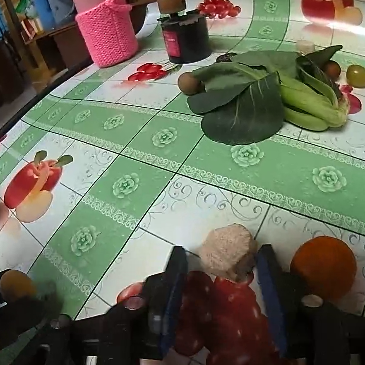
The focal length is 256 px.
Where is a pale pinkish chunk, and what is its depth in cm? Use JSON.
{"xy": [228, 256], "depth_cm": 11.3}
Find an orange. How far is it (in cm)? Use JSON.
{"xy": [323, 267], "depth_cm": 9.7}
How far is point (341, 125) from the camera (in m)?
0.169
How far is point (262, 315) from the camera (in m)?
0.109
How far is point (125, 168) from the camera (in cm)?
18.4
